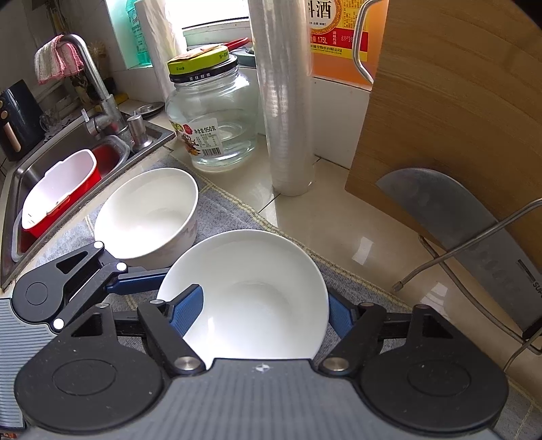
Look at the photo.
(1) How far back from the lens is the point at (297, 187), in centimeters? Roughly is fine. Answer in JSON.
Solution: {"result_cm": 26}
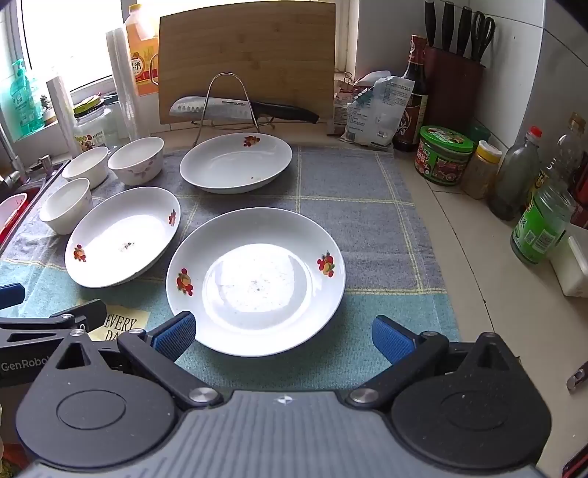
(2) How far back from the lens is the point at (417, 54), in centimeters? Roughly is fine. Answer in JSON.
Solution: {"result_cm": 35}
